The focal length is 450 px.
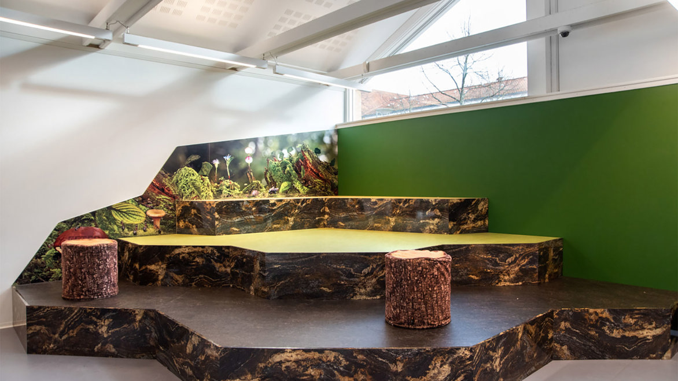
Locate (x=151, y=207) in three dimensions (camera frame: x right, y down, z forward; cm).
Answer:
(-173, 16, 417)

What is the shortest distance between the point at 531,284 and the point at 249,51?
326 cm

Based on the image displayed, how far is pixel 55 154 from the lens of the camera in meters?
3.60

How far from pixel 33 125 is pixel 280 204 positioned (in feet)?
7.13

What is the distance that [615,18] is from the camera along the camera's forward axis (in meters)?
3.69

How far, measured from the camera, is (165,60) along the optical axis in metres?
4.18

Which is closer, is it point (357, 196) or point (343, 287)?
point (343, 287)

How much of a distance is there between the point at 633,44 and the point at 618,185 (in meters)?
1.22

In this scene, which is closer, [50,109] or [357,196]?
[50,109]

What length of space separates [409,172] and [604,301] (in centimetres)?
245

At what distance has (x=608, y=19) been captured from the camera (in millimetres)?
3709

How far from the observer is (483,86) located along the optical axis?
4703 mm

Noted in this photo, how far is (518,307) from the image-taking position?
2721mm

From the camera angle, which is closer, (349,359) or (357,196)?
(349,359)

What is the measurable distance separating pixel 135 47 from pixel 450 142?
3069 millimetres

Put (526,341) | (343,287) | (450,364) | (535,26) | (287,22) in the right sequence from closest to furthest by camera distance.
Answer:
(450,364)
(526,341)
(343,287)
(535,26)
(287,22)

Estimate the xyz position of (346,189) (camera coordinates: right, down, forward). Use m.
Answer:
(0.10, -0.01, 5.66)

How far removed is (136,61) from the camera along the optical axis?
402 centimetres

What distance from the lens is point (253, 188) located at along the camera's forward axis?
4941mm

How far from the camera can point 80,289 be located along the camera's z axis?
3.00m

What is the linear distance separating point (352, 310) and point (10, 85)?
3.05 m

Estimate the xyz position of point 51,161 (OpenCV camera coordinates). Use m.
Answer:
(-2.29, -0.23, 3.58)

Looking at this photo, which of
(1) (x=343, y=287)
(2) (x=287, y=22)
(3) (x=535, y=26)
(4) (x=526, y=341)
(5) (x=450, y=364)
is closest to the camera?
(5) (x=450, y=364)
